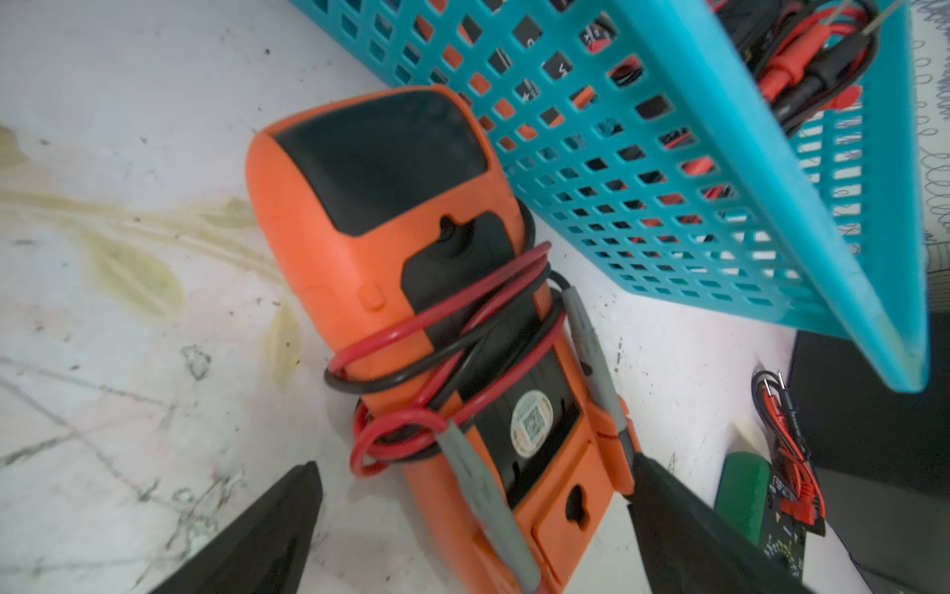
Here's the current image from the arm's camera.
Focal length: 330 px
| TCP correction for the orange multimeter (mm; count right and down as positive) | (-20, -63) |
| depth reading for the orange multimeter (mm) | 87 |
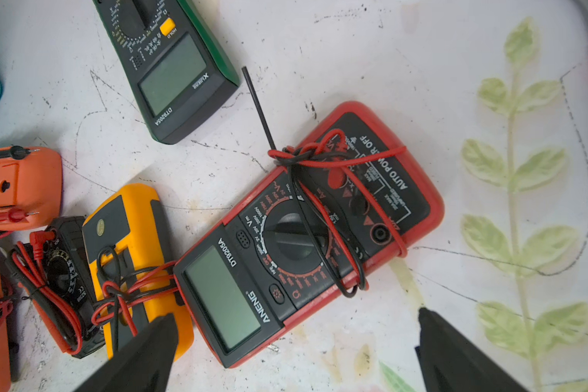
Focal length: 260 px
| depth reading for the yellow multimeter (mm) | 211 |
